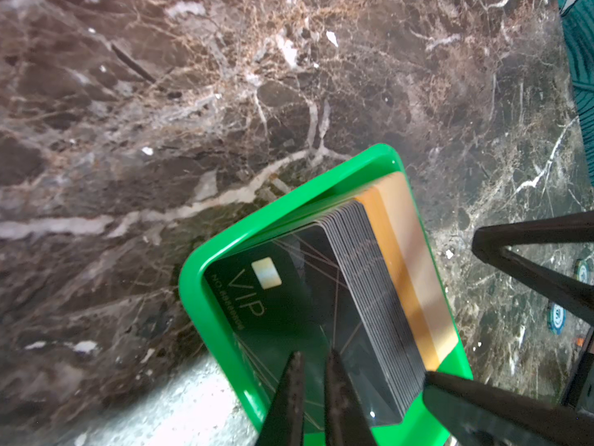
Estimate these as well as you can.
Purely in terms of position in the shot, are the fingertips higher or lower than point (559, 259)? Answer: Lower.
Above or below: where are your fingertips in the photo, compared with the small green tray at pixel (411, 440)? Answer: Above.
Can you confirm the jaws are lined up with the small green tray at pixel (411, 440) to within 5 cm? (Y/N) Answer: N.
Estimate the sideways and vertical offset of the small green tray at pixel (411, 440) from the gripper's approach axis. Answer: Right: 4.9 cm / down: 6.6 cm.
